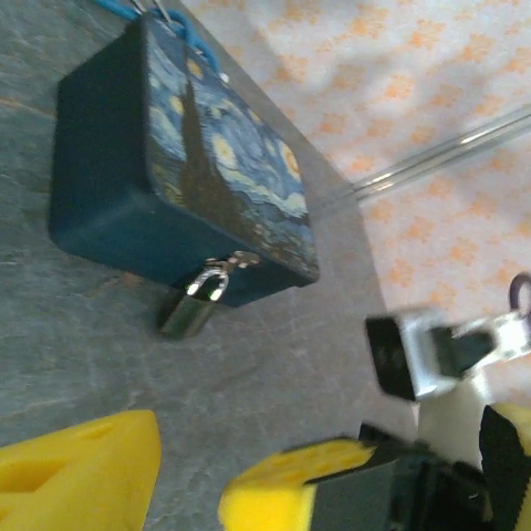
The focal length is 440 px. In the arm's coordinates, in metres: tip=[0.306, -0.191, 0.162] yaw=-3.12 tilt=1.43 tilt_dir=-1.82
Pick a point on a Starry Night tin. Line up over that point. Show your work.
Starry Night tin: pixel (174, 179)
Where the gripper would land: left of the picture
Gap right in the picture ≈ -0.013 m (measured parallel to the ground, though from here the point appears right of the landing spot)
Gap up in the picture ≈ 0.137 m
Picture right, in the arm's axes = (cos(yaw), sin(yaw)) = (cos(-3.12), sin(-3.12)) = (-1.000, -0.022)
Picture up, in the arm's axes = (-sin(yaw), cos(yaw)) = (0.022, -1.000)
Move = gap right · picture right + gap up · picture up = -0.013 · (-1.000, -0.022) + 0.137 · (0.022, -1.000) = (0.016, -0.137) m
Goal = tip + move = (0.306, -0.191) + (0.016, -0.137) = (0.322, -0.328) m
Distance to move = √(0.016² + (-0.137)²) = 0.138 m
Lined up to begin with (within 0.02 m)? 0.138 ≥ 0.02, so no
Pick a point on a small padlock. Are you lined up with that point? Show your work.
Small padlock: pixel (184, 318)
Where the gripper would land: left of the picture
Gap right in the picture ≈ 0.064 m
Gap up in the picture ≈ 0.130 m
Picture right, in the arm's axes = (cos(yaw), sin(yaw)) = (cos(-3.12), sin(-3.12)) = (-1.000, -0.022)
Picture up, in the arm's axes = (-sin(yaw), cos(yaw)) = (0.022, -1.000)
Move = gap right · picture right + gap up · picture up = 0.064 · (-1.000, -0.022) + 0.130 · (0.022, -1.000) = (-0.061, -0.131) m
Goal = tip + move = (0.306, -0.191) + (-0.061, -0.131) = (0.245, -0.322) m
Distance to move = √((-0.061)² + (-0.131)²) = 0.145 m
Lined up (within 0.02 m)? 0.145 ≥ 0.02, so no
